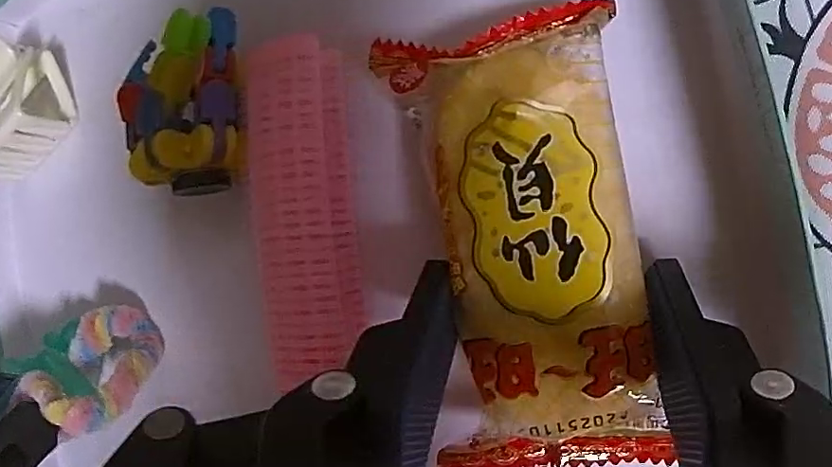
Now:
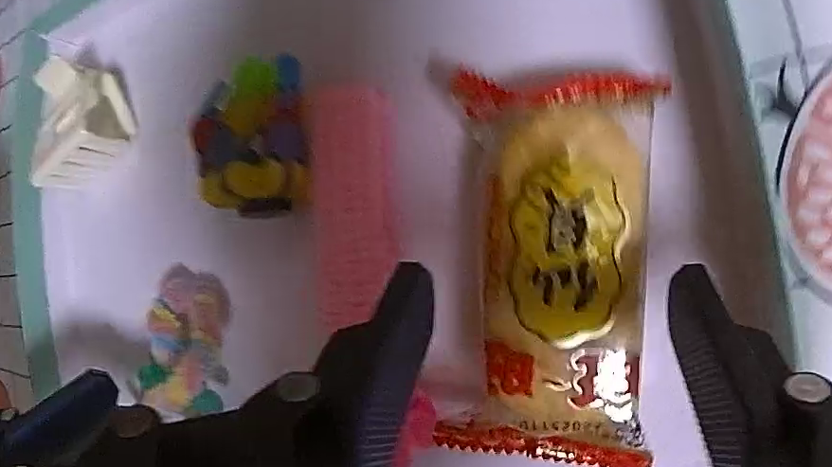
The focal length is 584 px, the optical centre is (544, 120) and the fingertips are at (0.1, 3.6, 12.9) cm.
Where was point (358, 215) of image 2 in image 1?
[300, 182]
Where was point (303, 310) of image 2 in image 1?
[246, 296]
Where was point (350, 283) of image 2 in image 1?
[290, 263]
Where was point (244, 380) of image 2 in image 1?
[190, 384]
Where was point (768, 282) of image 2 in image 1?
[786, 244]
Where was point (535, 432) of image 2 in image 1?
[552, 437]
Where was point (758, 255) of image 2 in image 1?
[770, 213]
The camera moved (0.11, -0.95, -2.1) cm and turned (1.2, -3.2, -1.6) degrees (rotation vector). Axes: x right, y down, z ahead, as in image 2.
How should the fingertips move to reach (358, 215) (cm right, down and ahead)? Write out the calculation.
Match in image 1: (300, 182)
Lens distortion: significant, but it mostly cancels in the depth
Corrected for the turn = (300, 182) rotated by (-1.2, 3.2, 1.6) degrees = (335, 187)
Parallax in y = 187 - 215 = -28 px
Pixels from centre = 187 - 120 = 67 px
Depth = (focal length * move down - pixels from centre * move ahead) / parallax = (584 * (-0.95) - 67 * (-2.1)) / (-28) = (-554.8 - (-140.7)) / (-28) = -414.1 / (-28) = 14.8 cm
Right of the camera ≈ -4.9 cm
Down from the camera ≈ 2.5 cm
Offset = (right, down, depth) - fingertips = (-4.9, 2.5, 14.8) - (0.1, 3.6, 12.9) = (-5.0, -1.1, 1.9) cm
Would closing now pinch that exact spot? no
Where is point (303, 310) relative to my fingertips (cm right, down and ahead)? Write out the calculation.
Match in image 1: (246, 296)
Lens distortion: too large to triangulate
Depth by eye ≈ 16.8 cm
Right of the camera ≈ -7.7 cm
Down from the camera ≈ 6.0 cm
Offset = (right, down, depth) - fingertips = (-7.7, 6.0, 16.8) - (0.1, 3.6, 12.9) = (-7.8, 2.4, 3.9) cm
Would closing now pinch that exact spot? no
